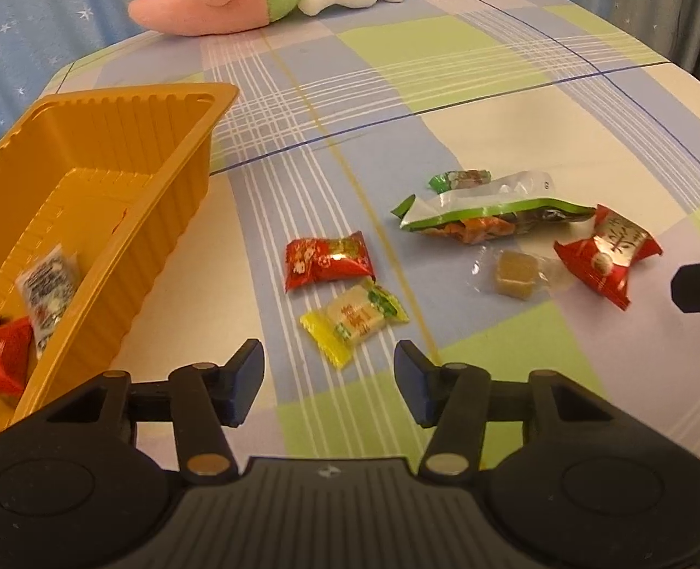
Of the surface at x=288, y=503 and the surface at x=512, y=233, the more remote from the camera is the surface at x=512, y=233.
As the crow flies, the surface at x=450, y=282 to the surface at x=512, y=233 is 0.05 meters.
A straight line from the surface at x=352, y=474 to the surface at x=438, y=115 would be 0.28 meters long.
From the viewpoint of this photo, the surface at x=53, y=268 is 0.20 meters away.
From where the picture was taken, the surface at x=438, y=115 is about 0.29 meters away.
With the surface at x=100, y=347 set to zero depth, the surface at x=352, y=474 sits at -0.11 meters.
